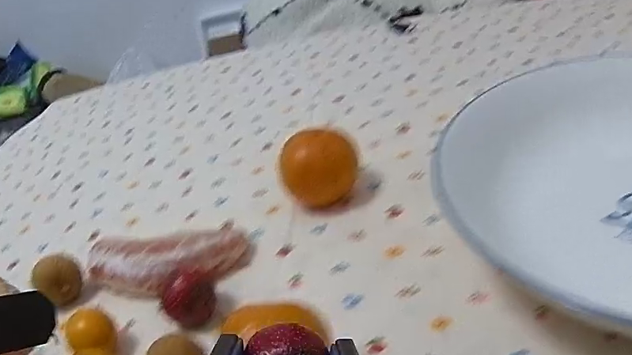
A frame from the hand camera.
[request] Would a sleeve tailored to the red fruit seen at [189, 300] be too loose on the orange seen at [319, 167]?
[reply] no
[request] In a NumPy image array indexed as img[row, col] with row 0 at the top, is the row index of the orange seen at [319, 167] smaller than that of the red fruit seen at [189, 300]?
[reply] yes
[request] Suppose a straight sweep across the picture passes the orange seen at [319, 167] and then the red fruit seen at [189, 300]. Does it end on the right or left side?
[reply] left
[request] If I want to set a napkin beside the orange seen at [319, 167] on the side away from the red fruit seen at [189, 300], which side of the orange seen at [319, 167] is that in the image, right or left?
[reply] right
